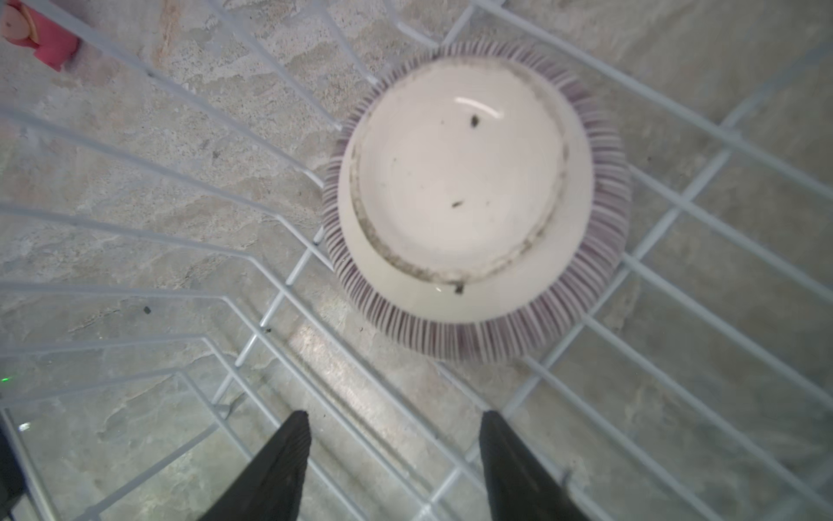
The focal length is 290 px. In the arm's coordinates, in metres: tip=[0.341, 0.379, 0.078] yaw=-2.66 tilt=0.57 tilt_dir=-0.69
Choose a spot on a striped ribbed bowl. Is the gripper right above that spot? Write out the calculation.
Striped ribbed bowl: pixel (478, 181)
Where the gripper would land: (419, 369)
Gap right in the picture ≈ 0.028 m
Gap up in the picture ≈ 0.068 m
Picture right, in the arm's axes = (cos(yaw), sin(yaw)) = (cos(-2.66), sin(-2.66)) = (-0.886, -0.463)
Picture up, in the arm's axes = (-sin(yaw), cos(yaw)) = (0.463, -0.886)
Move = gap right × picture right + gap up × picture up = 0.028 × (-0.886, -0.463) + 0.068 × (0.463, -0.886) = (0.007, -0.073) m
New position = tip + move = (0.341, 0.379) + (0.007, -0.073) = (0.348, 0.306) m
Distance to move = √(0.007² + (-0.073)²) = 0.073 m
Lined up (within 0.02 m)? 0.073 ≥ 0.02, so no
